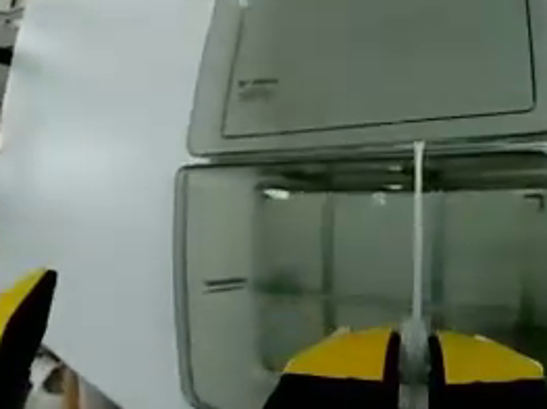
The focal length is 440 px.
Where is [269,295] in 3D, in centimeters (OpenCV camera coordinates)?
(-0.4, 4.6, 22.3)

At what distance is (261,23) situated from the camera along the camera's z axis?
0.199m

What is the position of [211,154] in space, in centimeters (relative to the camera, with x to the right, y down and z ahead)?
(-2.9, -2.1, 19.7)

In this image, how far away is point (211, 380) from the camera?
203 mm

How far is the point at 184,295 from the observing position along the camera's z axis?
0.660 feet

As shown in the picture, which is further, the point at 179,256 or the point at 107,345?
the point at 107,345

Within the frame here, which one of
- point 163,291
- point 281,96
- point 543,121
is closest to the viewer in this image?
point 543,121

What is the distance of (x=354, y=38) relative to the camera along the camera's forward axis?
0.164 m

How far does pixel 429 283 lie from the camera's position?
167 mm

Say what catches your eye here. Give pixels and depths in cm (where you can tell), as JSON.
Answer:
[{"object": "box", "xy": [250, 275], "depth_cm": 23.1}, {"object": "divider", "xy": [419, 221]}]

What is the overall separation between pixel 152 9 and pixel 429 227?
0.277m

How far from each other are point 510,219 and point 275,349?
0.135 meters

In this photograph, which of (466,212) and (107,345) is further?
(107,345)

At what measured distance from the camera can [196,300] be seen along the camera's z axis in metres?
0.205

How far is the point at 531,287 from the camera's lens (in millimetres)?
140

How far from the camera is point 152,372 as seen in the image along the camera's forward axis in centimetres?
30.3

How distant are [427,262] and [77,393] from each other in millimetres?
937

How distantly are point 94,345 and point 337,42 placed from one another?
341 mm
